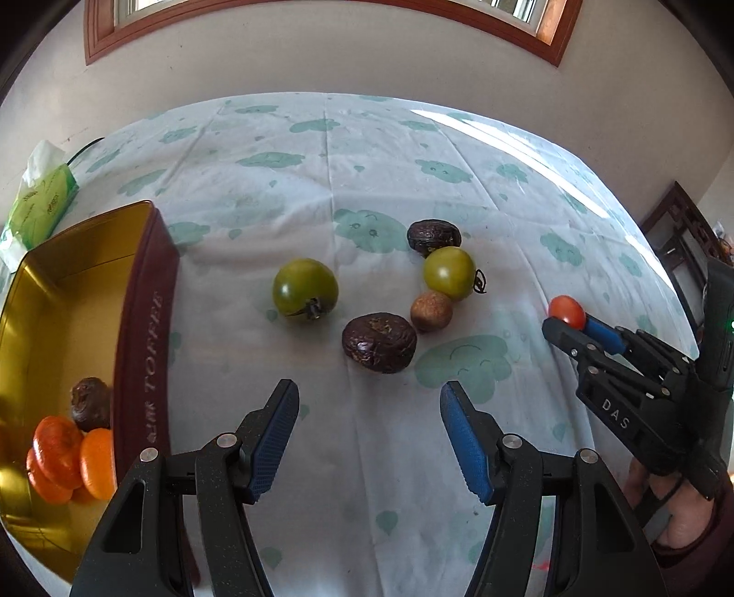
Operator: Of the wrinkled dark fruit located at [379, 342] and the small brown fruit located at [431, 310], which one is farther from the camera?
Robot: It's the small brown fruit.
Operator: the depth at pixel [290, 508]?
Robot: Roughly 0.110m from the viewpoint.
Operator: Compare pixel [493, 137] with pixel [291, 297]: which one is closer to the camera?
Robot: Pixel [291, 297], by the look of it.
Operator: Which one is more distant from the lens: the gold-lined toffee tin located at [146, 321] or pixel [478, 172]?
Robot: The more distant is pixel [478, 172].
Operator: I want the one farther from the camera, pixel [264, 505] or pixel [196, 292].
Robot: Pixel [196, 292] is farther.
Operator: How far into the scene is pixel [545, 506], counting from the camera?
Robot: 0.120m or so.
